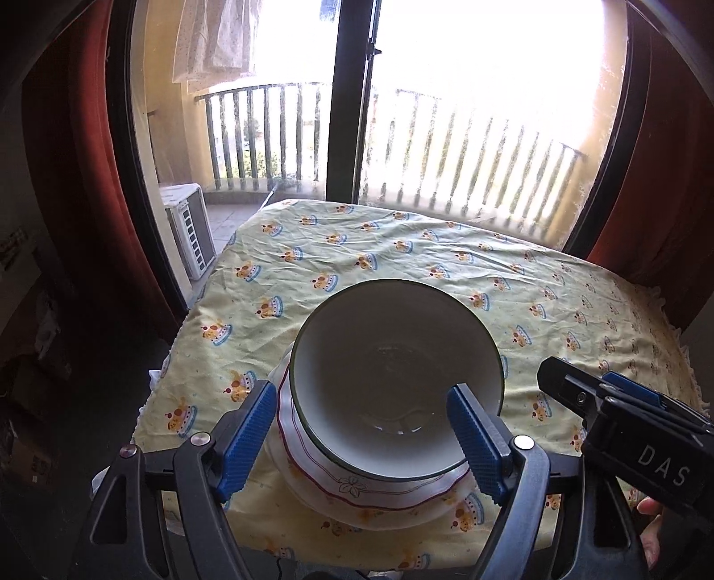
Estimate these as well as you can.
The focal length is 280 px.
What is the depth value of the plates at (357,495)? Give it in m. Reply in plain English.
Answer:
Along the camera's viewing axis, the plates at (357,495) is 0.164 metres out.
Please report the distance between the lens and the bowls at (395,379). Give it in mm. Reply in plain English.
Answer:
The estimated depth of the bowls at (395,379) from the camera is 179 millimetres.
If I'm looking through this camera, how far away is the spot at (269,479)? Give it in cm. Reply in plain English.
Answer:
The spot at (269,479) lies at roughly 20.1 centimetres from the camera.
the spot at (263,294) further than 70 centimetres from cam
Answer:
No.
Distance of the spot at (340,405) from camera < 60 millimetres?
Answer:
No.
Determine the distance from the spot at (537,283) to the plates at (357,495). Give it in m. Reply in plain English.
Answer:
Straight-line distance, the spot at (537,283) to the plates at (357,495): 0.485 metres.
